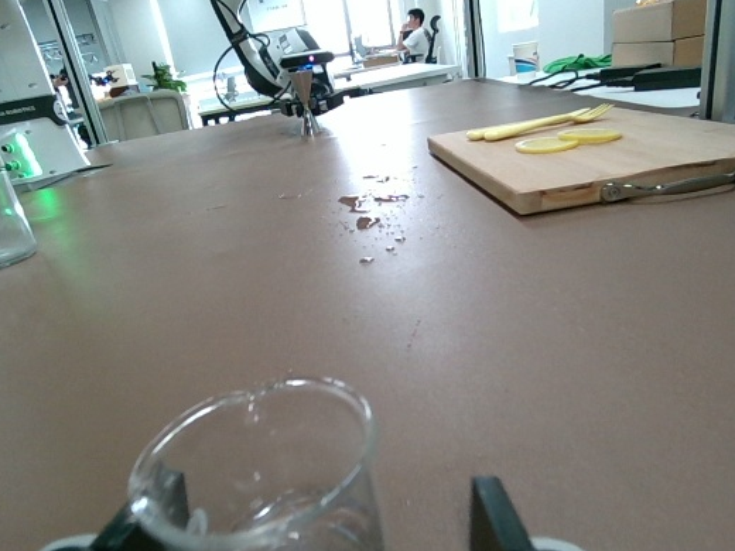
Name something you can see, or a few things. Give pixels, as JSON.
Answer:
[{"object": "beaker", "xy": [263, 503]}]

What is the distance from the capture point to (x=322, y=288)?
0.33m

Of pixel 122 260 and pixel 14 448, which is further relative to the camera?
pixel 122 260

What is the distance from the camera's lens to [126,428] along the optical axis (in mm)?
225

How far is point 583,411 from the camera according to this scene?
19.0 centimetres

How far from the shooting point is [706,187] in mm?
394

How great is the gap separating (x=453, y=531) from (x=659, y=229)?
0.867 feet

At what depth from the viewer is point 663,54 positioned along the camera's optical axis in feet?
3.40

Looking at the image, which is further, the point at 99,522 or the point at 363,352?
the point at 363,352

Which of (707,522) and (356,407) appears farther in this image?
(356,407)

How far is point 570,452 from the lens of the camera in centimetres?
17.3

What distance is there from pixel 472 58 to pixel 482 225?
141.7 cm

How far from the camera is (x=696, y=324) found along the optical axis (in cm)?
23.2

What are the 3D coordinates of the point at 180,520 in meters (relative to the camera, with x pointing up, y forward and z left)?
(-0.066, 0.145, 0.051)

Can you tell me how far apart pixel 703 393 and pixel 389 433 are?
111 mm

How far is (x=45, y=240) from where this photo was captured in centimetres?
58.3

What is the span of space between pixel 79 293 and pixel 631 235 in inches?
15.03

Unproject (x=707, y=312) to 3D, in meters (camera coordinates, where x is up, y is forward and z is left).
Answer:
(-0.016, 0.238, -0.149)
